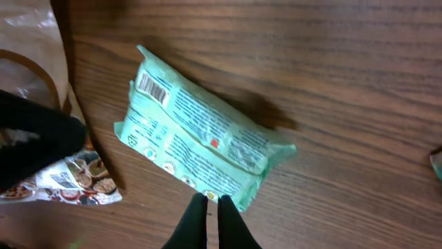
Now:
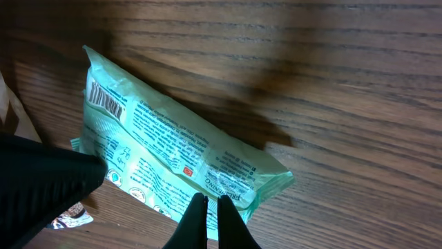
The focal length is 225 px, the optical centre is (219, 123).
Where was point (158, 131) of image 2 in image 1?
[194, 109]
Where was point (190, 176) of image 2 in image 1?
[216, 147]
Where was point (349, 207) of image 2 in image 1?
[342, 181]
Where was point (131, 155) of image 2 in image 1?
[167, 132]
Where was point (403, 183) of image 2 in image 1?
[383, 159]
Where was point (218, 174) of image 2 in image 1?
[239, 144]
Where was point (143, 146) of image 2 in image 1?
[178, 124]
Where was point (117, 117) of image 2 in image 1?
[160, 101]
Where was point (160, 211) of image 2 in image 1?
[187, 181]
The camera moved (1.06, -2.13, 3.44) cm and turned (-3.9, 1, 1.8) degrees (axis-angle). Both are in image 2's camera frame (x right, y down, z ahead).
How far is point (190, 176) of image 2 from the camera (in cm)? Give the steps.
Same point in image 1: (216, 147)
Lens distortion: small
Corrected for the turn = (216, 147) rotated by (3.9, -1, -1.8) degrees = (213, 132)
Parallax in y = 132 - 176 = -44 px
Pixels from centre = 132 - 123 = 9 px
Depth = (focal length * move down - pixels from centre * move ahead) / parallax = (225 * (-2.13) - 9 * 3.44) / (-44) = (-479.25 - 30.96) / (-44) = -510.21 / (-44) = 11.6 cm
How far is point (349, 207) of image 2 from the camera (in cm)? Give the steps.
Same point in image 1: (342, 181)
Lens distortion: small
Corrected for the turn = (342, 181) rotated by (3.9, -1, -1.8) degrees = (337, 161)
Parallax in y = 161 - 207 = -46 px
Pixels from centre = 161 - 123 = 38 px
Depth = (focal length * move down - pixels from centre * move ahead) / parallax = (225 * (-2.13) - 38 * 3.44) / (-46) = (-479.25 - 130.72) / (-46) = -609.97 / (-46) = 13.3 cm
